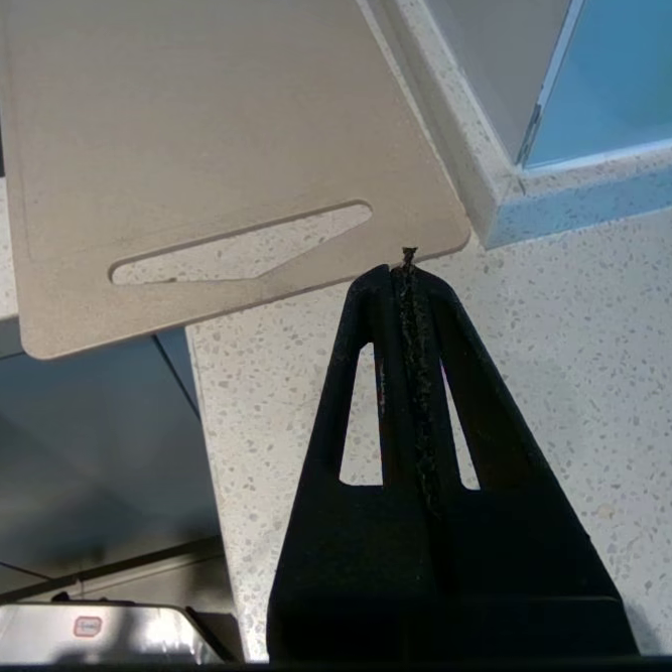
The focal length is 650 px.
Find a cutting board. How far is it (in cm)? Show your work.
Location: (207, 116)
Edges: (4, 153), (412, 113)
Size in pixels = √((412 - 4)² + (153 - 113)²) = 410 px
Real size ≈ 25.2 cm
Distance = focal length × real size / size in pixels = 650 × 25.2 / 410 = 40.0 cm
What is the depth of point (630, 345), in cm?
33.3
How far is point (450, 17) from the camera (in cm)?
34.7
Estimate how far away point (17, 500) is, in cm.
62.2
